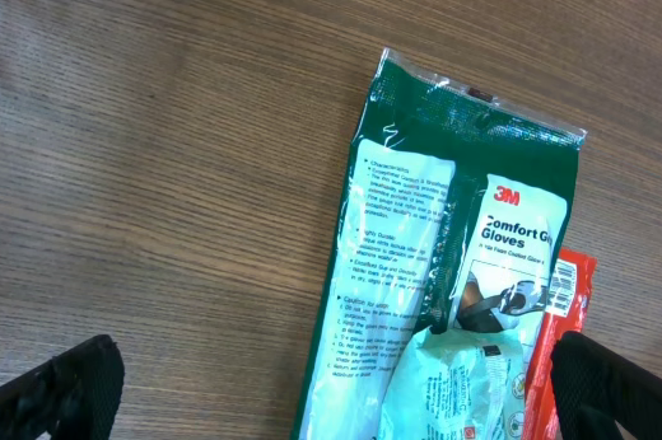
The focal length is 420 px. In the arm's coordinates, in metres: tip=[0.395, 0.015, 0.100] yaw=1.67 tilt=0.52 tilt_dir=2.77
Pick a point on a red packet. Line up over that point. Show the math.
Red packet: at (564, 317)
Spot straight below the gripper: (279, 281)
Error right in the picture ≈ 0.166 m
Error up in the picture ≈ -0.026 m
Picture right, in the arm's axes = (cos(yaw), sin(yaw)) = (cos(1.67), sin(1.67)) = (-0.099, 0.995)
Picture up, in the arm's axes = (-sin(yaw), cos(yaw)) = (-0.995, -0.099)
Move = error right * picture right + error up * picture up = 0.166 * (-0.099, 0.995) + (-0.026) * (-0.995, -0.099) = (0.009, 0.168) m
New position = tip + move = (0.395, 0.015) + (0.009, 0.168) = (0.404, 0.183) m
Length of the move = sqrt(0.009^2 + 0.168^2) = 0.168 m
Lined up to begin with (within 0.02 m)? 0.168 >= 0.02, so no
